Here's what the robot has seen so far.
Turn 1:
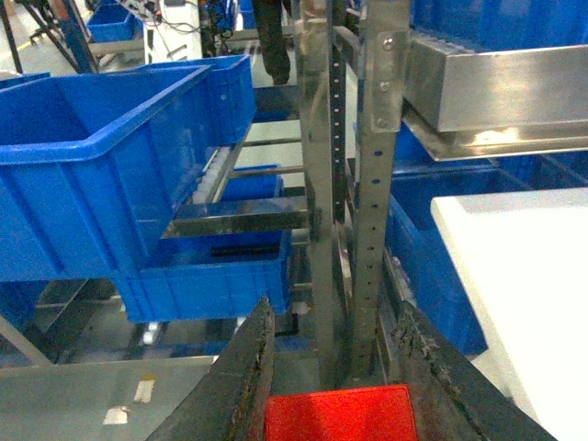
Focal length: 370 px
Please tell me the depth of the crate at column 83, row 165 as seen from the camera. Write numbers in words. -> thirty-six centimetres
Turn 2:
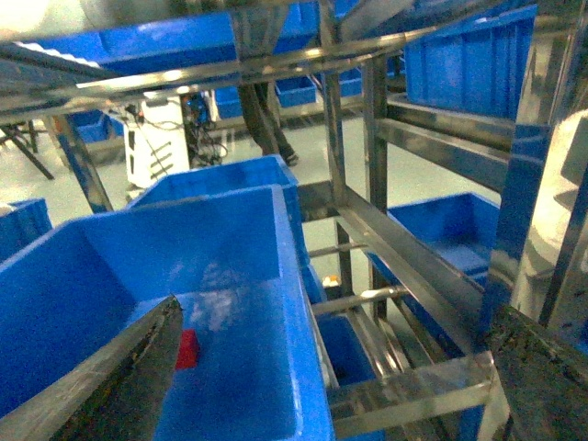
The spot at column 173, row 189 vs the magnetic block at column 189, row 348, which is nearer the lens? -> the magnetic block at column 189, row 348
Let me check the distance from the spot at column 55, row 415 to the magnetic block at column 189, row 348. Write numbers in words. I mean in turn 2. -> forty-four centimetres
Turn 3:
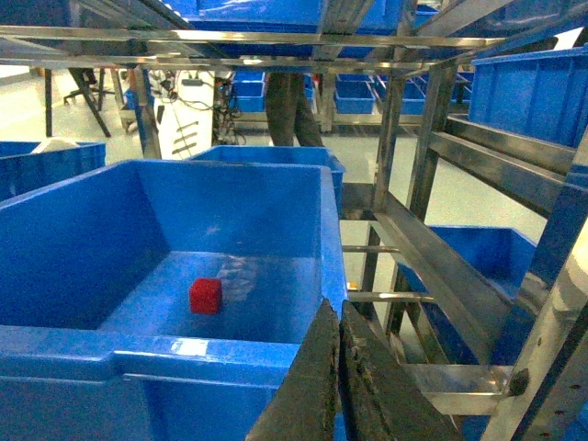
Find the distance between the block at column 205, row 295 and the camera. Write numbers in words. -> forty-nine centimetres
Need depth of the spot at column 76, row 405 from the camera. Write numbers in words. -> twenty centimetres
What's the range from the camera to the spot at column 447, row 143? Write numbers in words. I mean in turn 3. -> eighty-four centimetres
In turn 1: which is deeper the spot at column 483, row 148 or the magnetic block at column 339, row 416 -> the spot at column 483, row 148
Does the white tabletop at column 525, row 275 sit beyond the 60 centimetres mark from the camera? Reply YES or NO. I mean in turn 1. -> NO
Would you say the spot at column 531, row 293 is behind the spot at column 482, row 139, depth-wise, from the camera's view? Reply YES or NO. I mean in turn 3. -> NO
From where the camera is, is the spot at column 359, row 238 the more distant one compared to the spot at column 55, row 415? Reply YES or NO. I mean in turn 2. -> YES
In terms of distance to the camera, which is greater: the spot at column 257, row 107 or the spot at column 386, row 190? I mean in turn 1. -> the spot at column 257, row 107
